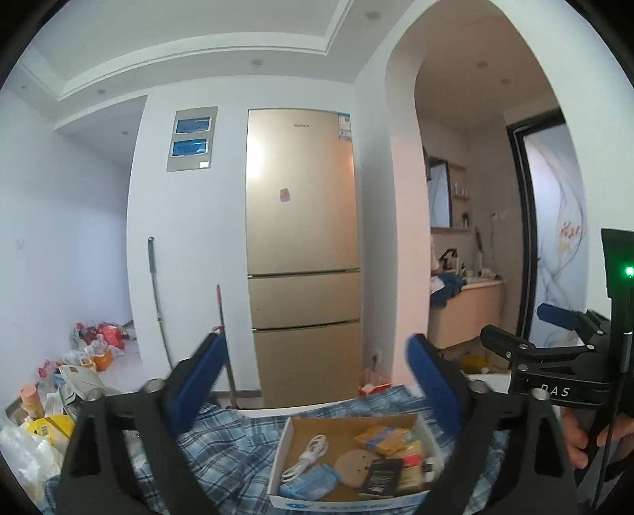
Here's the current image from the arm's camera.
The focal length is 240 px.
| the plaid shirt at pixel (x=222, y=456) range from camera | 280mm. |
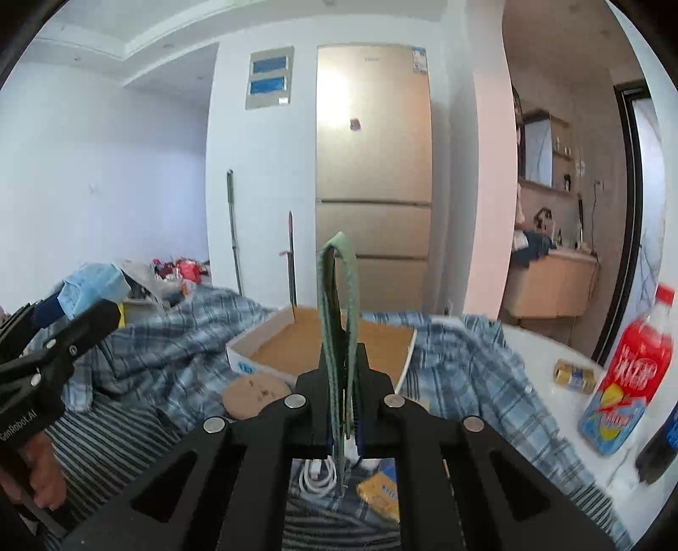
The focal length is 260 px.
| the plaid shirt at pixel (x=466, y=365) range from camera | 353mm. |
